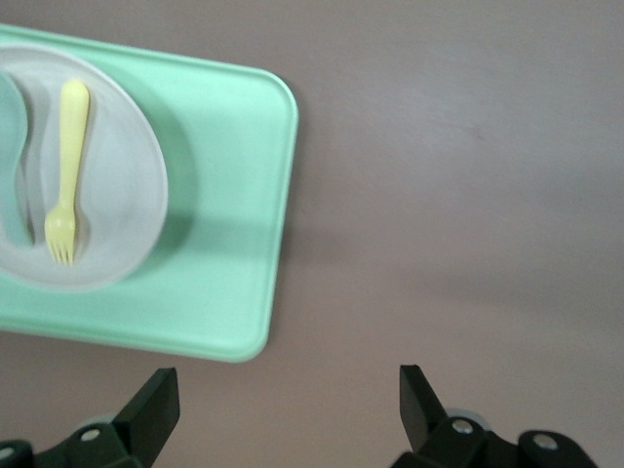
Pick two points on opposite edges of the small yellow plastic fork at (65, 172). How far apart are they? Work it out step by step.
Physical size ≈ 16.1 cm
Edge pixels: (57, 261), (75, 79)
Size in the image = √((75 - 57)² + (261 - 79)²) = 183 px
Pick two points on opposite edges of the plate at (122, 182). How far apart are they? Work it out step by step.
Physical size ≈ 19.5 cm
Edge pixels: (83, 61), (83, 290)
Size in the image = 290 - 61 = 229 px
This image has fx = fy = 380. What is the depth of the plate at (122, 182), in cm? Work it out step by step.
Depth = focal length × physical size / size in the image = 380 × 19.5 / 229 = 32.4 cm
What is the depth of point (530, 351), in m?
0.37
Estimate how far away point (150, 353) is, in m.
0.38
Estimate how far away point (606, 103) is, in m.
0.30
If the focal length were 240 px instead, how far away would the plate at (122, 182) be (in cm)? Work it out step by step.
Depth = focal length × physical size / size in the image = 240 × 19.5 / 229 = 20.4 cm
